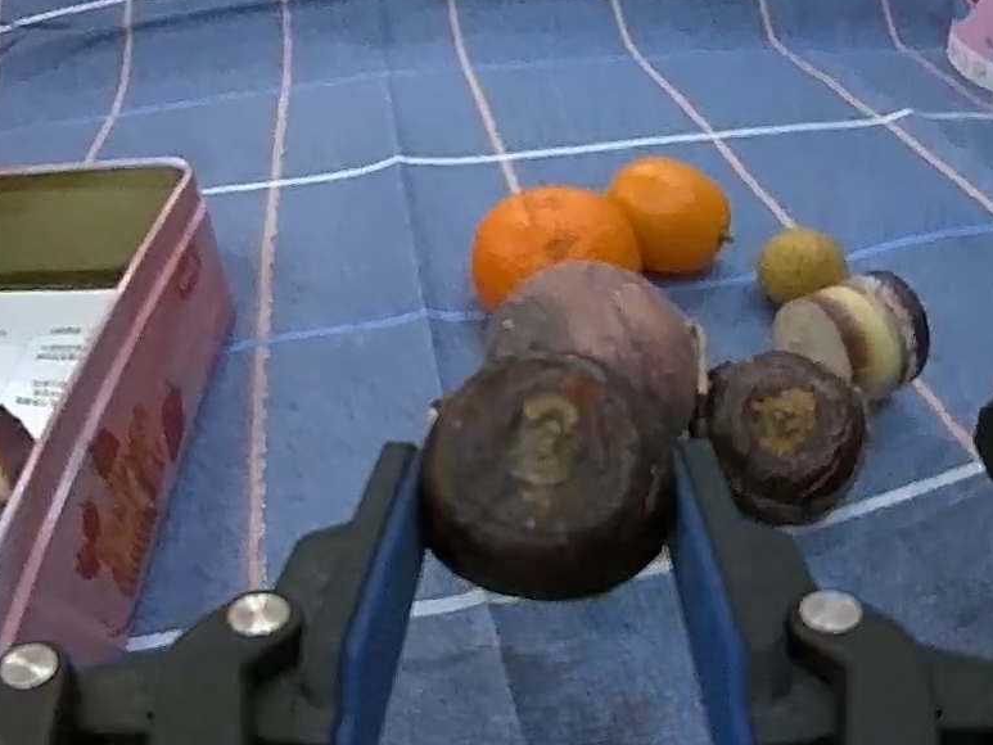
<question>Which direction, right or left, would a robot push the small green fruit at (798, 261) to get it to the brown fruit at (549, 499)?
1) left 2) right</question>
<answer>1</answer>
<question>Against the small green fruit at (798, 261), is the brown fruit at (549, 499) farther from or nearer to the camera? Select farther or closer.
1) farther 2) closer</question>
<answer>2</answer>
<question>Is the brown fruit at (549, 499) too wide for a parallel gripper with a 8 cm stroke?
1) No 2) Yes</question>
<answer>1</answer>
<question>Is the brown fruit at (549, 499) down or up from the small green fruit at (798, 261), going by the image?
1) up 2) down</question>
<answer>2</answer>
